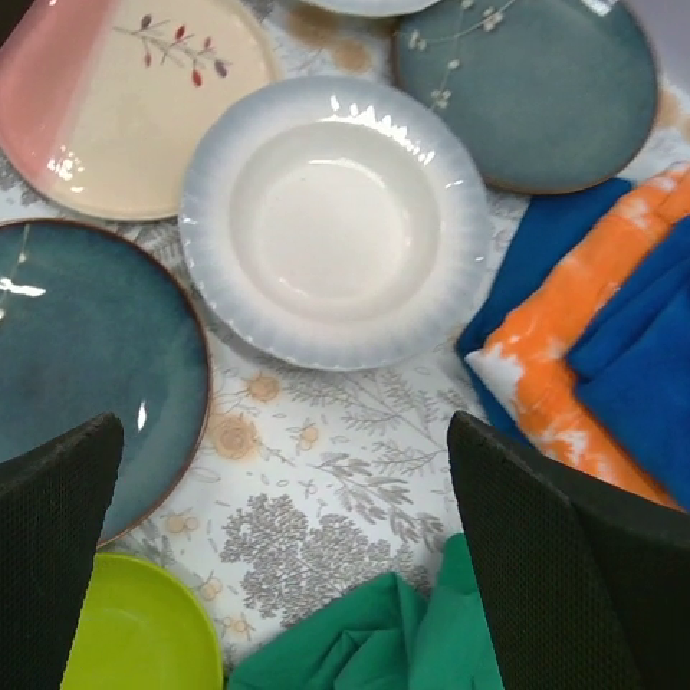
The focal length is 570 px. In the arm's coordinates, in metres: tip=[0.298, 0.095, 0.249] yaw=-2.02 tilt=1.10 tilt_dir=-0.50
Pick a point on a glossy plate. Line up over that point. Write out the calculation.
Glossy plate: at (107, 89)
Going straight down, the gripper lands at: (253, 457)
Error right in the picture: about -0.111 m
Error up in the picture: about 0.263 m
Picture right, in the arm's axes = (cos(yaw), sin(yaw)) = (cos(-2.02), sin(-2.02)) = (-0.434, -0.901)
Picture up, in the arm's axes = (-sin(yaw), cos(yaw)) = (0.901, -0.434)
Move = error right * picture right + error up * picture up = -0.111 * (-0.434, -0.901) + 0.263 * (0.901, -0.434) = (0.285, -0.014) m
Goal = tip + move = (0.298, 0.095) + (0.285, -0.014) = (0.583, 0.081) m
Length of the move = sqrt(0.285^2 + (-0.014)^2) = 0.285 m
Lined up before the move (within 0.02 m)? 0.285 >= 0.02, so no
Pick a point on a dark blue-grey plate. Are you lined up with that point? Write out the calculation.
Dark blue-grey plate: at (544, 85)
Going straight down, the gripper lands at: (253, 457)
Error right in the picture: about 0.224 m
Error up in the picture: about 0.288 m
Picture right, in the arm's axes = (cos(yaw), sin(yaw)) = (cos(-2.02), sin(-2.02)) = (-0.434, -0.901)
Picture up, in the arm's axes = (-sin(yaw), cos(yaw)) = (0.901, -0.434)
Move = error right * picture right + error up * picture up = 0.224 * (-0.434, -0.901) + 0.288 * (0.901, -0.434) = (0.162, -0.327) m
Goal = tip + move = (0.298, 0.095) + (0.162, -0.327) = (0.460, -0.232) m
Length of the move = sqrt(0.162^2 + (-0.327)^2) = 0.365 m
Lined up (within 0.02 m)? 0.365 >= 0.02, so no
